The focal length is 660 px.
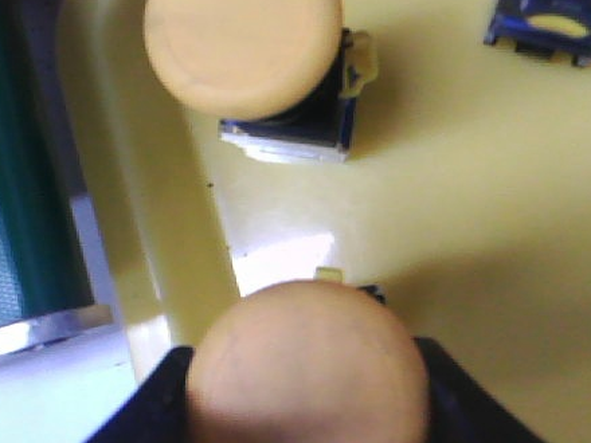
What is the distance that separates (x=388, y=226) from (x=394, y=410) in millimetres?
103

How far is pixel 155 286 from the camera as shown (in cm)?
17.1

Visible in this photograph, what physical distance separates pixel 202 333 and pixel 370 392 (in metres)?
0.09

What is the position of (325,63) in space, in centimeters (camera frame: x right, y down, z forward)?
(0.6, -3.0, 12.4)

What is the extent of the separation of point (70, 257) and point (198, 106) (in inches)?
1.72

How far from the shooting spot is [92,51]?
0.588 ft

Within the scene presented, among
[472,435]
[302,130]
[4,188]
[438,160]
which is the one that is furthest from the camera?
[438,160]

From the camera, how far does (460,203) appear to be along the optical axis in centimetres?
18.7

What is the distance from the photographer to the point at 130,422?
0.286 feet

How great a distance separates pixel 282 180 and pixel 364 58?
50 millimetres

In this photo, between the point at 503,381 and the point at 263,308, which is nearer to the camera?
the point at 263,308

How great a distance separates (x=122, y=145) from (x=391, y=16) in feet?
0.29

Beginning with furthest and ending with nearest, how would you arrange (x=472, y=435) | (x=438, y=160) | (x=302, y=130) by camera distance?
(x=438, y=160) → (x=302, y=130) → (x=472, y=435)

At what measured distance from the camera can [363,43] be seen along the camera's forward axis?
0.16 metres

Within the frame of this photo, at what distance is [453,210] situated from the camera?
0.613 ft

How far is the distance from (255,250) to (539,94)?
0.303 ft

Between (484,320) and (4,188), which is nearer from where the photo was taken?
(4,188)

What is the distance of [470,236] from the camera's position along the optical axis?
0.18 m

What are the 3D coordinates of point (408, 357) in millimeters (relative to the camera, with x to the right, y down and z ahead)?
(16, 19, 94)

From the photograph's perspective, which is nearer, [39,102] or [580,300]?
[39,102]

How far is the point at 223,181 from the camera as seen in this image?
0.20 meters

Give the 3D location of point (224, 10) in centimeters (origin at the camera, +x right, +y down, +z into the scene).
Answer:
(-1.3, -3.9, 12.3)

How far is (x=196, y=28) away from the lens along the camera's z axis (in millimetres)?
124
